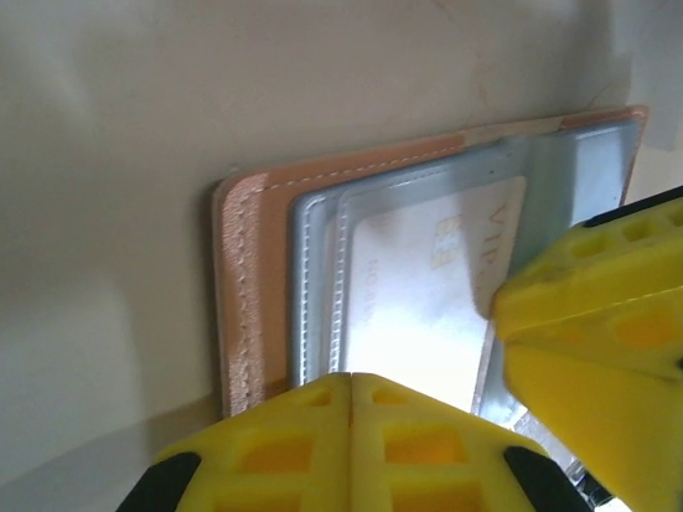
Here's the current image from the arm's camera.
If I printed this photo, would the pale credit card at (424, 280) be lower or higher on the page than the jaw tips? higher
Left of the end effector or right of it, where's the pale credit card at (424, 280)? right
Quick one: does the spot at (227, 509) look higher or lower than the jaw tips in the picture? lower
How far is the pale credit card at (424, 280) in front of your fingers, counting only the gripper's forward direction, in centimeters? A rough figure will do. 2
